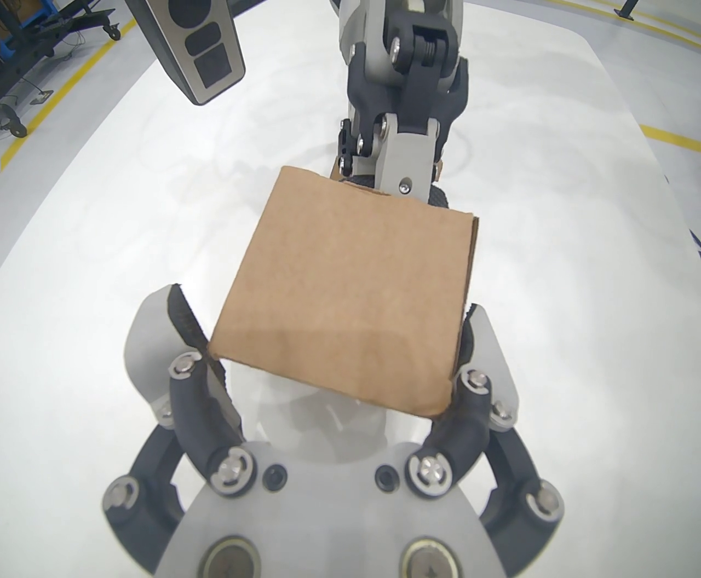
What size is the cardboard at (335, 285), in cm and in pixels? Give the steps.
Actual size ≈ 8.3 cm
Edge pixels: (242, 261), (461, 319)
Size in the image = √((461 − 242)² + (319 − 261)²) = 227 px
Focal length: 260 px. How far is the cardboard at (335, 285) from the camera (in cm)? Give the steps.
Distance from the camera = focal length × actual size ÷ size in the image = 260 × 8.3 ÷ 227 = 9.5 cm
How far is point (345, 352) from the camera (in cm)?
8.3
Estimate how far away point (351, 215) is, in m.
0.103
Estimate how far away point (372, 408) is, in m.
0.153
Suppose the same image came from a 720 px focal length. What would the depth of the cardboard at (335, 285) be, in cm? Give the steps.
Distance from the camera = focal length × actual size ÷ size in the image = 720 × 8.3 ÷ 227 = 26.3 cm
